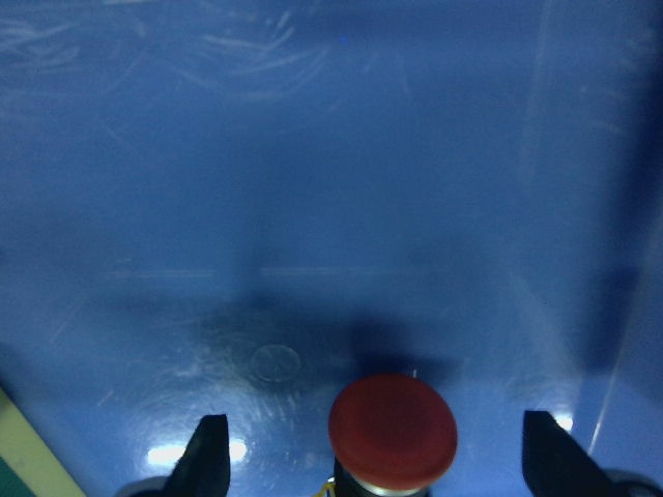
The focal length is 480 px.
- distance camera to the point at (620, 153) (centimetres): 12.4
- the point at (426, 149) range from camera (centimetres): 12.3
- depth of the point at (571, 200) (centimetres): 13.1
- farther object (the point at (304, 164) | the point at (235, 310)): point at (235, 310)
- the point at (425, 408) camera range (centimetres): 14.9
- the point at (591, 273) depth (centimetres): 14.3
